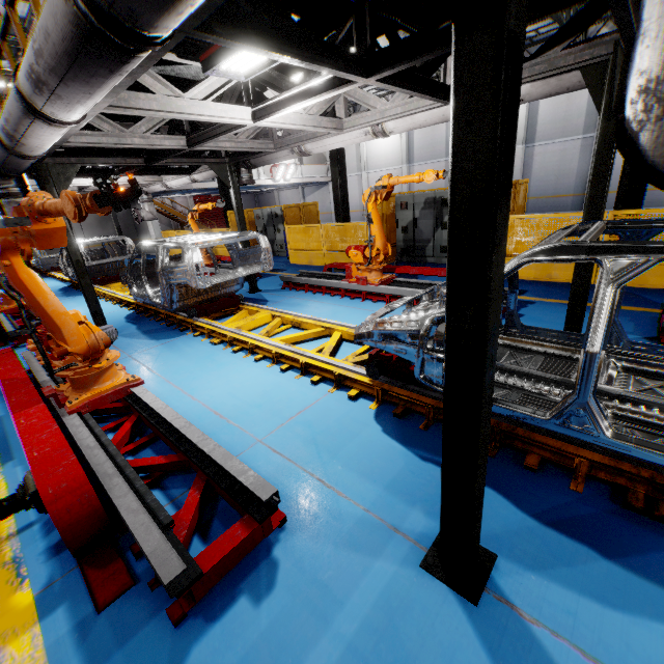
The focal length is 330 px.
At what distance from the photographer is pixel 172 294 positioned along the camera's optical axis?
265 inches

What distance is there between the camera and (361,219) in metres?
30.1

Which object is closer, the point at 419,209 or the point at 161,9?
the point at 161,9

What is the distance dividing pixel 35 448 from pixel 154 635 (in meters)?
1.84

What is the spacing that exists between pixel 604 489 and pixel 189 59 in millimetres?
6036

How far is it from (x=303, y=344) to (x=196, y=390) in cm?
189

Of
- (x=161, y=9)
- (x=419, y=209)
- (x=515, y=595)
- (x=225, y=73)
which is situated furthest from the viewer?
(x=419, y=209)

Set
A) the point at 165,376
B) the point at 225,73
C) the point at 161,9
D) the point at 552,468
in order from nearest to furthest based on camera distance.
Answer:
the point at 161,9 < the point at 552,468 < the point at 225,73 < the point at 165,376

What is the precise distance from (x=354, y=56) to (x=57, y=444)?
4462 millimetres

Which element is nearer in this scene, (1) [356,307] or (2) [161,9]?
(2) [161,9]

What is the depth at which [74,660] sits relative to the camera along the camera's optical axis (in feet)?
6.26

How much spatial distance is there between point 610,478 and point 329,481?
7.26 feet

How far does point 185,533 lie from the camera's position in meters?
2.40

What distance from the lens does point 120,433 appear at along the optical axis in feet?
11.9

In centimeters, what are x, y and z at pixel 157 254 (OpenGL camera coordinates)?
(-349, 155, -664)

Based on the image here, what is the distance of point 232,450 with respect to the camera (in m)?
3.43

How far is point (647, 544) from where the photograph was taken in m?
2.17

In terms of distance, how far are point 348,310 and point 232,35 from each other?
527cm

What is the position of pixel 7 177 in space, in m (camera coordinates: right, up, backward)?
(-5.78, 2.75, -5.92)

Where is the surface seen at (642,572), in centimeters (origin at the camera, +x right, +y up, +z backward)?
(190, -147, -203)

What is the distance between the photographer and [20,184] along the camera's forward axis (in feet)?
19.9

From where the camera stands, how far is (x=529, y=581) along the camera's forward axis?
204 centimetres

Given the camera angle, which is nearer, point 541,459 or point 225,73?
point 541,459
